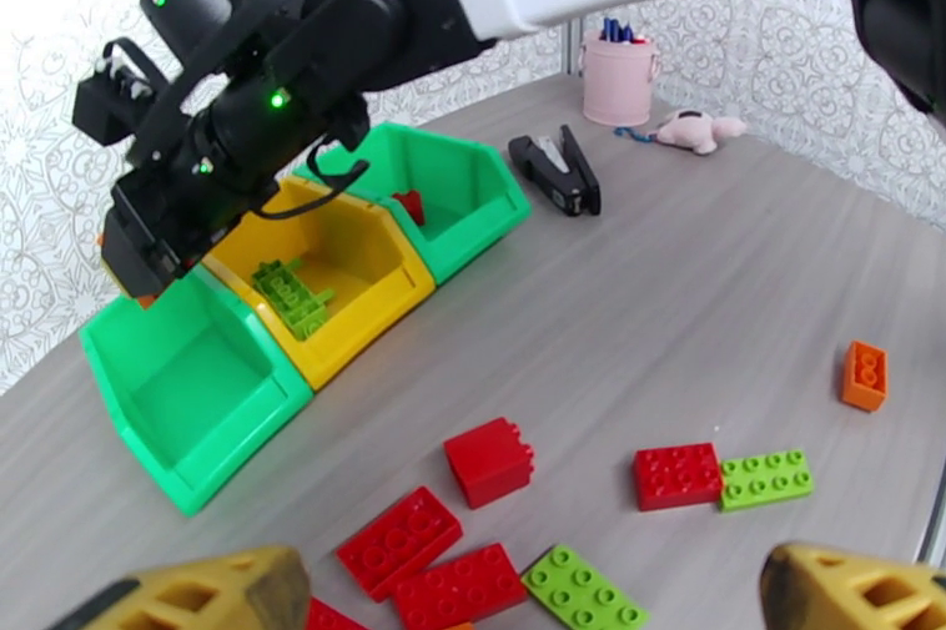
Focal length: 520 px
Which of the two, the red brick at x=678, y=475 or the lime brick at x=763, y=479, is closer to the gripper's fingertips right now?
The red brick.

Relative to the loose legos, is the gripper positioned on the left or the right in this image?
Right.

With the loose legos as the fixed target, is the red brick at x=678, y=475 moved down or up in the image?
Down.

Is it true that advancing the gripper 2.1 inches would make its fingertips undershoot the loose legos?
Yes.

